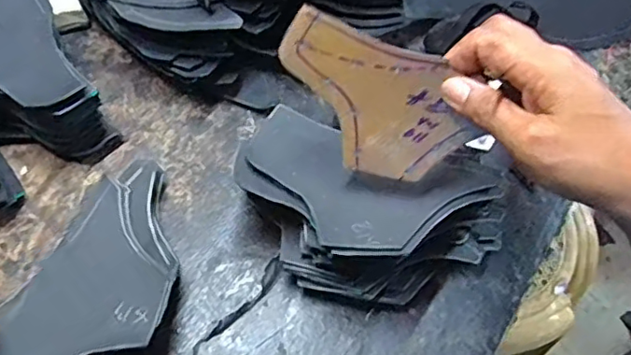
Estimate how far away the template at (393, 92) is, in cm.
32.7
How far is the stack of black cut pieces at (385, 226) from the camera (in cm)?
37.5
